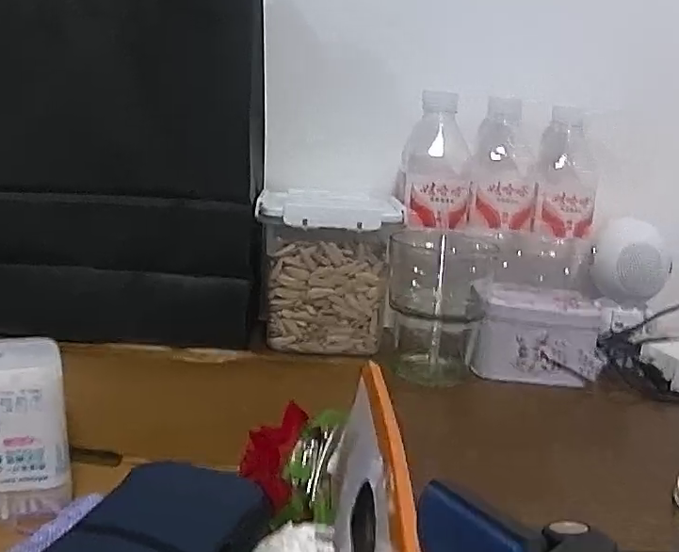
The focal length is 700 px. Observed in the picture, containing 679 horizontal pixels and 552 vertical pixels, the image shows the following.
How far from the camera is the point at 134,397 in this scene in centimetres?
37.1

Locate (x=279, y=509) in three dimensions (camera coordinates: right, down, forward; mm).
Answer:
(-25, 106, 306)

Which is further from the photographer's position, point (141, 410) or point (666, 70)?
point (666, 70)

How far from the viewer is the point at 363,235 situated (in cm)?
57.2

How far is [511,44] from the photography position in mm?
644

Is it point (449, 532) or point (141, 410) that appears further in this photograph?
point (141, 410)

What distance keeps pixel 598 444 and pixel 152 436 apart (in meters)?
0.302

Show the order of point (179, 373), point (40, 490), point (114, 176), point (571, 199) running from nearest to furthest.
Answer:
point (40, 490)
point (179, 373)
point (114, 176)
point (571, 199)

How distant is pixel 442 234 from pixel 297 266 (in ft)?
0.420

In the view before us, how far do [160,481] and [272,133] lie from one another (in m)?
0.433

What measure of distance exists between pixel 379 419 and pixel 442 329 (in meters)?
0.252

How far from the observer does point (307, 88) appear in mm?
653

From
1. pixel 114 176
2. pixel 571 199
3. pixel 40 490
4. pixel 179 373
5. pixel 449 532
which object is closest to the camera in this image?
pixel 449 532

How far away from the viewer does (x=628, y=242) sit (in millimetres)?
624

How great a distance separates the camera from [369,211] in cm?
56.4

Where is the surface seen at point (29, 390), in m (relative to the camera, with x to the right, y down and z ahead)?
(-0.140, 0.052, 0.293)

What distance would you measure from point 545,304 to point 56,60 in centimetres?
46.0

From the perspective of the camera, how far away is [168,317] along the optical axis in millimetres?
573

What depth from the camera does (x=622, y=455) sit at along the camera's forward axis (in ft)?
1.461

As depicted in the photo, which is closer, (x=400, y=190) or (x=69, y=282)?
(x=69, y=282)

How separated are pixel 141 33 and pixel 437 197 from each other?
0.288 m

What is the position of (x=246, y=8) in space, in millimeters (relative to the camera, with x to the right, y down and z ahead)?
(-66, -211, 523)

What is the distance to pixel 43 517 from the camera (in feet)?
1.007
